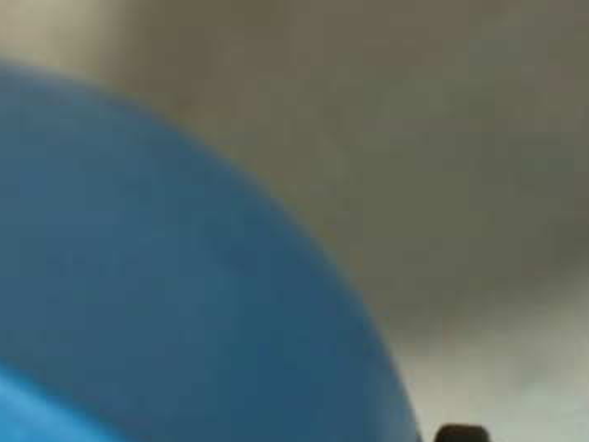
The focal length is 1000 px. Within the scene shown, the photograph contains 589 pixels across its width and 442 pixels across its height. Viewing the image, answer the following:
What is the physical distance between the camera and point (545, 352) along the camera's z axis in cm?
19.9

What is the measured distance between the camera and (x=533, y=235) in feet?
0.63

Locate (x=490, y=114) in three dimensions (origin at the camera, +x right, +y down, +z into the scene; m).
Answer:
(0.037, -0.020, 0.187)

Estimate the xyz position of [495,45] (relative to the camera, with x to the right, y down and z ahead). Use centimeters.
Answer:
(3.7, -3.2, 18.4)

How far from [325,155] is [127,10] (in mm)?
46

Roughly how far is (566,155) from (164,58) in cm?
7.9

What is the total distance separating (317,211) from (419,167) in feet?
0.07

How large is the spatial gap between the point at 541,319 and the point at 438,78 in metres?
0.05

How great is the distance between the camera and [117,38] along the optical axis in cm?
19.7

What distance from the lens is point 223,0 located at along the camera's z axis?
0.19m

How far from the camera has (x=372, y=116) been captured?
0.19 meters

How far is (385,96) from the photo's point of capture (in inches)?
7.49

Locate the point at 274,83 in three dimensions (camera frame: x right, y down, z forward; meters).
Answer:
(-0.004, -0.026, 0.193)

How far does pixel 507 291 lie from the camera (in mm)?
197

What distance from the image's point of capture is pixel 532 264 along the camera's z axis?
0.637ft

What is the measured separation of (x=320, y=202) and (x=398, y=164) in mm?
17

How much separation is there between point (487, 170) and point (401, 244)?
23 millimetres

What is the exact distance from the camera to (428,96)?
189 mm
